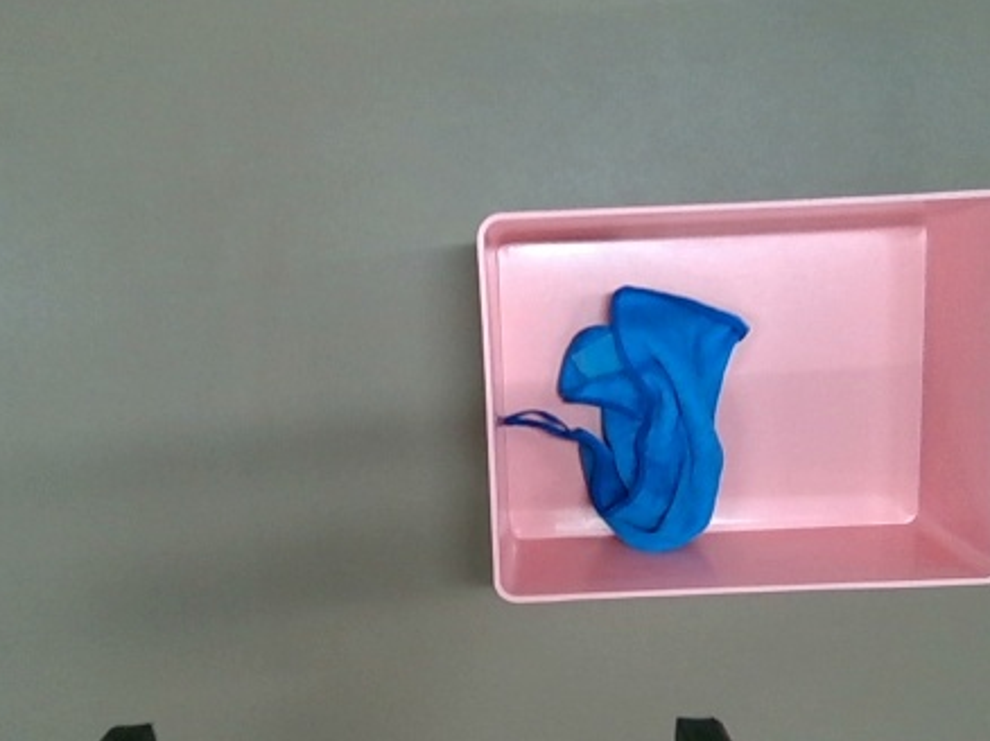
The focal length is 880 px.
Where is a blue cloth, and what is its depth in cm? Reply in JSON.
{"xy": [647, 369], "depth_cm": 59.9}
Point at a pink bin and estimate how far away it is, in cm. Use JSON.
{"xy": [864, 416], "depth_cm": 63.0}
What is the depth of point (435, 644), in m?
0.666
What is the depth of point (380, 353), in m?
0.632
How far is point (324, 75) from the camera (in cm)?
60.2
